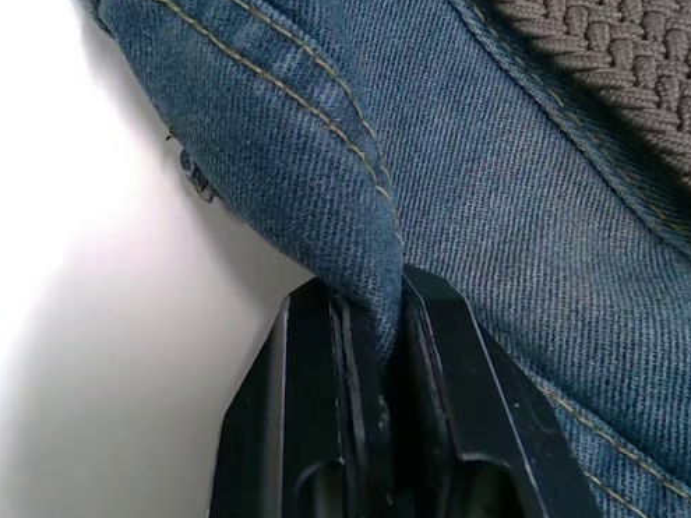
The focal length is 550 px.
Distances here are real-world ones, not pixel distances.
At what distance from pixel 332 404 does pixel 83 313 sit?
60 millimetres

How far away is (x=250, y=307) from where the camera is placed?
4.05 inches

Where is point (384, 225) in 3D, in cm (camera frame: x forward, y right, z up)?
(7.7, 0.5, 0.5)

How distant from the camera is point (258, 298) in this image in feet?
0.340

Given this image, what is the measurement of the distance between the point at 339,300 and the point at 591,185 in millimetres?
59

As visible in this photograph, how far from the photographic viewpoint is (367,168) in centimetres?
7.6

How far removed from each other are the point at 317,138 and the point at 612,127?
2.47 inches

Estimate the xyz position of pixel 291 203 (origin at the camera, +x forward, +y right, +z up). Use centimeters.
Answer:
(7.4, -0.7, 0.8)

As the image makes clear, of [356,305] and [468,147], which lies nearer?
[356,305]

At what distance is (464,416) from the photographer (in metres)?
0.062

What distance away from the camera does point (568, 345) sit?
0.092 metres

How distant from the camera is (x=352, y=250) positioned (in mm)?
73

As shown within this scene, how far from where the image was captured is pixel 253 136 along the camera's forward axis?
75 millimetres

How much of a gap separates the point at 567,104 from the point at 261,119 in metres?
0.063

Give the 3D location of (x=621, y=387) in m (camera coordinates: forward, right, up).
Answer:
(0.089, 0.044, -0.021)

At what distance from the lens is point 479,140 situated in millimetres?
103

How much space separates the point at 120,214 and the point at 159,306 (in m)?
0.020

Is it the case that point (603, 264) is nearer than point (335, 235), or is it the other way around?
point (335, 235)

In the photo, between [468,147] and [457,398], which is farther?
[468,147]

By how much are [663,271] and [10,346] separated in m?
0.118

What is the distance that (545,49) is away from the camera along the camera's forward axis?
103mm
